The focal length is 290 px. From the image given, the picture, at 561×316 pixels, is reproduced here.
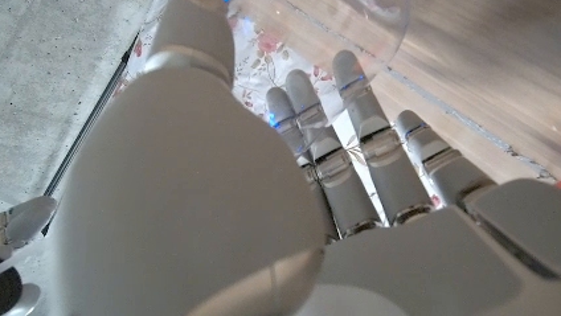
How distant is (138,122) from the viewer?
0.180 feet

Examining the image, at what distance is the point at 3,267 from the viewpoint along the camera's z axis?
6.85 inches

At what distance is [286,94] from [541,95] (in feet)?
0.37

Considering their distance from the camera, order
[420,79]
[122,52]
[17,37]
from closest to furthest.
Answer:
[420,79]
[17,37]
[122,52]

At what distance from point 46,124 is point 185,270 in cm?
103.8

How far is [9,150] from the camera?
0.85m

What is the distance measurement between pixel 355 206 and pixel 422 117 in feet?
0.79

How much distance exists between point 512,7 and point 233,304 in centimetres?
11.6

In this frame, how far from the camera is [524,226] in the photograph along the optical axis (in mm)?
56

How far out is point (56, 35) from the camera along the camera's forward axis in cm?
75.8

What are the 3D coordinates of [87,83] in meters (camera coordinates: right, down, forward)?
(-0.531, -0.190, 0.880)

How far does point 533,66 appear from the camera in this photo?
10.8 cm

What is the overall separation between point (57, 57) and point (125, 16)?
0.19m

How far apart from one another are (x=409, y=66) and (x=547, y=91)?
10.0 cm

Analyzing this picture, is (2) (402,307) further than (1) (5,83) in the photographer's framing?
No

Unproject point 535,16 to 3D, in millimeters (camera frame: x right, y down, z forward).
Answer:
(82, -42, 87)

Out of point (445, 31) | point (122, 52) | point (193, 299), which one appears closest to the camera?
point (193, 299)

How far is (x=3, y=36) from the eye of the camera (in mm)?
698

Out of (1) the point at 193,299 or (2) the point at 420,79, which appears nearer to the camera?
(1) the point at 193,299

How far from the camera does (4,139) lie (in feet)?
2.70

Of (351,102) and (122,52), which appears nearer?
(351,102)

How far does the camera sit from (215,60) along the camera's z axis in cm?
7.9

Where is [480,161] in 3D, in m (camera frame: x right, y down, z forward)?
(0.216, 0.004, 0.297)
